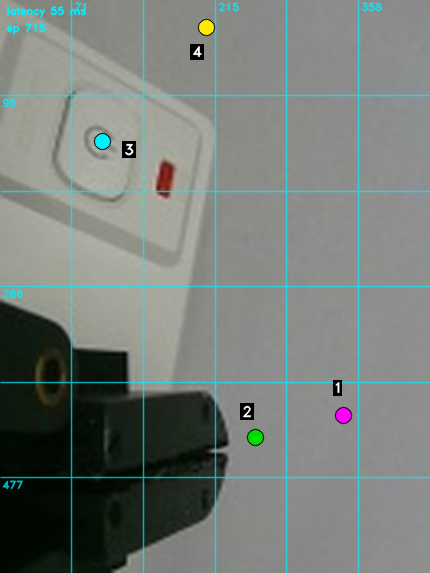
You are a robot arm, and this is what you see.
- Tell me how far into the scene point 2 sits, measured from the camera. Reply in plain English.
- Estimated at 0.161 meters.
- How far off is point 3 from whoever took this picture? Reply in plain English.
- That's 0.122 meters.
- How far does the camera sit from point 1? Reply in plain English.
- Depth: 0.180 meters.
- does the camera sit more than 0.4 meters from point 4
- No
